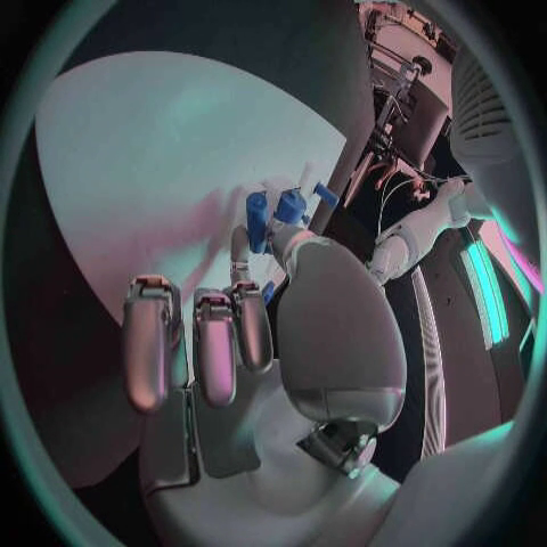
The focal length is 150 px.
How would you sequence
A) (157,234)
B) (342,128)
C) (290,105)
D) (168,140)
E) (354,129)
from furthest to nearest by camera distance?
(354,129) → (342,128) → (290,105) → (157,234) → (168,140)

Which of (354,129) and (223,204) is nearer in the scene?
(223,204)

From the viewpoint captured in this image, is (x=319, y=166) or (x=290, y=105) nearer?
(x=290, y=105)

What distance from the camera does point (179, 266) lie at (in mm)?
104

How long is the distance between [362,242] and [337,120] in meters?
2.216

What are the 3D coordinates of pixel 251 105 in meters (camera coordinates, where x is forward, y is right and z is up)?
(0.076, -0.012, 0.087)

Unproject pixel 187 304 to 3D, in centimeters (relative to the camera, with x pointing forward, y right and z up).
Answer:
(13.7, -8.1, -2.6)

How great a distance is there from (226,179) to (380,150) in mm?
835

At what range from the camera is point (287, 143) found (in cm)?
12.5

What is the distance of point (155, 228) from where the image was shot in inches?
2.87

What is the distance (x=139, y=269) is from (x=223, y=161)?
7.7 cm

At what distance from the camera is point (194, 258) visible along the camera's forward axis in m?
0.114

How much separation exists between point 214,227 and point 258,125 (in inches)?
2.76

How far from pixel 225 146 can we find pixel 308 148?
0.120 meters

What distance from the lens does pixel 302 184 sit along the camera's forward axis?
0.643 ft

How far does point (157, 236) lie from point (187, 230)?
0.022m

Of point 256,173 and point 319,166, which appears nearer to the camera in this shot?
point 256,173

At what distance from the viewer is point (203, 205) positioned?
0.095 meters

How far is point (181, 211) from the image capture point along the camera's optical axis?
0.272 feet

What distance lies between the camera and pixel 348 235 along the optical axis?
1.971 m

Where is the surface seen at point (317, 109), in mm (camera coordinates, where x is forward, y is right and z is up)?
(128, 52, 143)

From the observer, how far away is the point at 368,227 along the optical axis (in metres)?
2.154

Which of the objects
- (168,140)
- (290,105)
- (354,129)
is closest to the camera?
(168,140)
